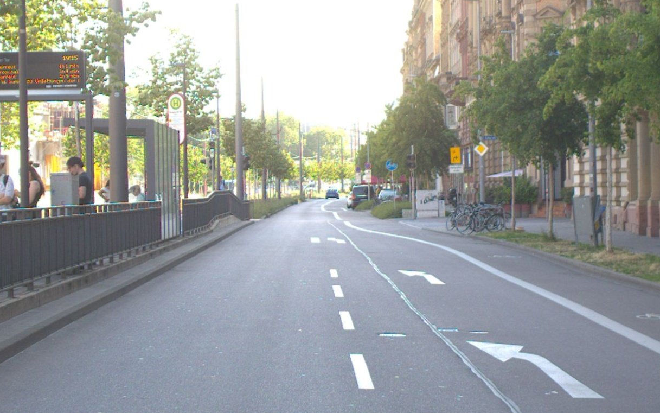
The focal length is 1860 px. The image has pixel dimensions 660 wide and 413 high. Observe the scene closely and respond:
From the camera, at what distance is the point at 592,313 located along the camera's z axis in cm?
2358

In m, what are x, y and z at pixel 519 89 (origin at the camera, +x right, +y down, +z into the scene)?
(5.17, -3.19, 50.93)

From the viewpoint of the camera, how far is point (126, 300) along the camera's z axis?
80.0 feet

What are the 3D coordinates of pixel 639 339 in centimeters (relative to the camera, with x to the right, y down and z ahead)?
(329, 140, 1985)

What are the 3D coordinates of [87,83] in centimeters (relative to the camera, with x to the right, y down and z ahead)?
(-380, -192, 2905)

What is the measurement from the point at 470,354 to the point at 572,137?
107ft

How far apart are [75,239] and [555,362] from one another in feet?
29.2

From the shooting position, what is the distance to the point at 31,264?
2064 cm

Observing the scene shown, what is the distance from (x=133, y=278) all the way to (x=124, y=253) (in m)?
1.41

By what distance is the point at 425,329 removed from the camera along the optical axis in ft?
67.8

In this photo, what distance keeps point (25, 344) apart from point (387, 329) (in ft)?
16.5

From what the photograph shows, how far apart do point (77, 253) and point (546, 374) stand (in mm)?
9917

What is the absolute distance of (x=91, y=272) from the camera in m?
26.0

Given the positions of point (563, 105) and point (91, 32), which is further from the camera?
point (563, 105)

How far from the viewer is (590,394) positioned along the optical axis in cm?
1454

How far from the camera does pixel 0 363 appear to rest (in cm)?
1508

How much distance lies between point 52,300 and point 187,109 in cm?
2852

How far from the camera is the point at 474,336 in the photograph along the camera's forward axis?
19.9 m

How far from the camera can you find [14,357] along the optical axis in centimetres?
1578
